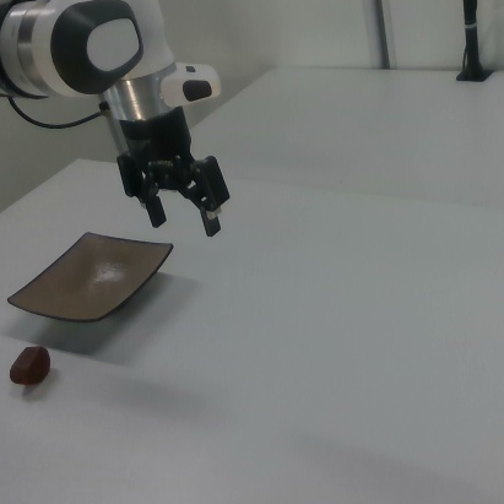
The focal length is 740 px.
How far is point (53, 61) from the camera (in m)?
0.716
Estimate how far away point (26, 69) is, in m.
0.736
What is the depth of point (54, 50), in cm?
71.1
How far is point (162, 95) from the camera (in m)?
0.838
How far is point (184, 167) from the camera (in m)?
0.888
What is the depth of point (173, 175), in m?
0.898
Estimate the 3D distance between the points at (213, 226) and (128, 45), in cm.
25.3
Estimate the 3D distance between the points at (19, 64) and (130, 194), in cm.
26.0
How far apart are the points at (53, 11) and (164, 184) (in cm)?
26.2
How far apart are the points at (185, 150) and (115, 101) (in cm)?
10.0
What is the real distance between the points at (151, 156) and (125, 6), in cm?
17.6
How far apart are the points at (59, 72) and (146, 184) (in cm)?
23.3
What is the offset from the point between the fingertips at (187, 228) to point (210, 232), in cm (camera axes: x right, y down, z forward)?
3.5, 0.5, -3.5
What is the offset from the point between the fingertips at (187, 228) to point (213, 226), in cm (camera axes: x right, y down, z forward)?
4.1, -0.3, -4.0
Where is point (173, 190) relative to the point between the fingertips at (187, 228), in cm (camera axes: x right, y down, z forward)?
-0.9, -4.7, -4.3
